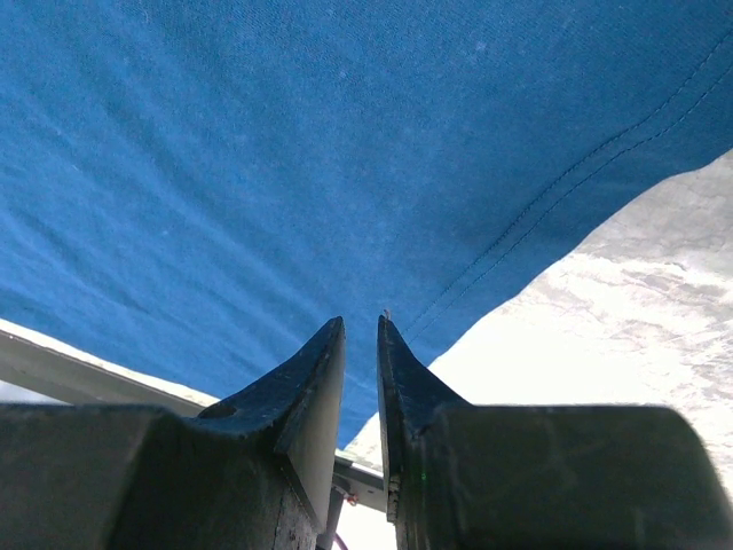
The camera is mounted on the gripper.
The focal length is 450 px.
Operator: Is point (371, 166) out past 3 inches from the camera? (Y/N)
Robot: Y
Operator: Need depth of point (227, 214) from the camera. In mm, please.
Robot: 197 millimetres
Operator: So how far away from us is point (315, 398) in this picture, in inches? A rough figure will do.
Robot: 3 inches
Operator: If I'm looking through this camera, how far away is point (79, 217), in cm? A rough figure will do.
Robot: 22 centimetres
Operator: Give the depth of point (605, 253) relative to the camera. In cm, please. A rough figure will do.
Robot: 17 centimetres
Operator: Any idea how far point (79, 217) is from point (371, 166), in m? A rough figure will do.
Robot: 0.16 metres
